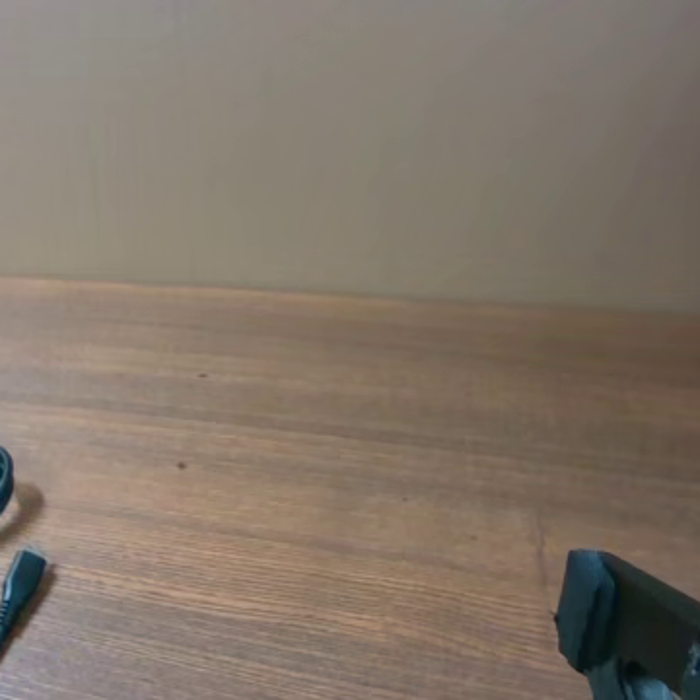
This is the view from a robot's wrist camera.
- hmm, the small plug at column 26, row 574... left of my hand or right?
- left
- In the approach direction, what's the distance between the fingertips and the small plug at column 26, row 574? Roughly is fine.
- 164 millimeters
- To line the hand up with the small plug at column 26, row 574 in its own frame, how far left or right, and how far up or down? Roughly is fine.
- left by 123 millimeters, then down by 160 millimeters
